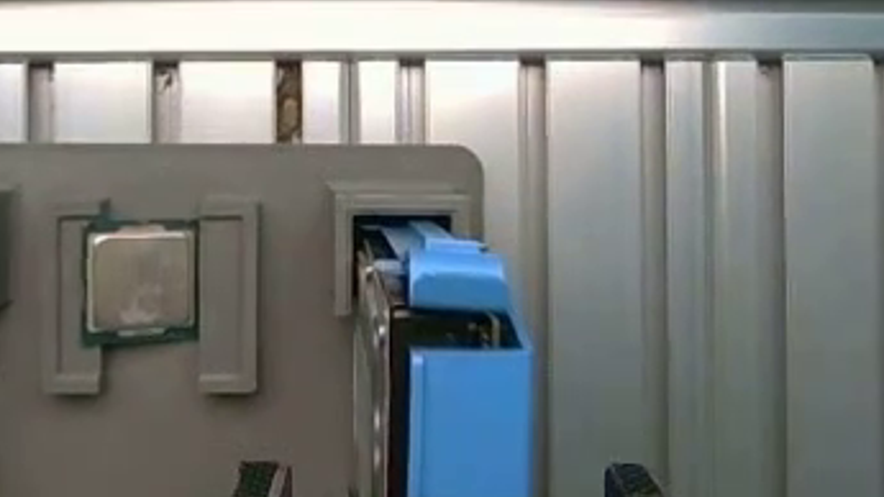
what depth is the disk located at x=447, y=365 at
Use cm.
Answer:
From where the picture was taken, the disk located at x=447, y=365 is about 16.9 centimetres away.
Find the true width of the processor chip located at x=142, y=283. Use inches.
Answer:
The estimated width of the processor chip located at x=142, y=283 is 1.3 inches.
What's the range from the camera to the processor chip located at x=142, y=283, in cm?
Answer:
Looking through the camera, the processor chip located at x=142, y=283 is about 30.8 centimetres away.
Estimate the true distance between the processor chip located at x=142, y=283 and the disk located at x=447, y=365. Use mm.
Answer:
Going straight from the processor chip located at x=142, y=283 to the disk located at x=447, y=365 covers 164 millimetres.
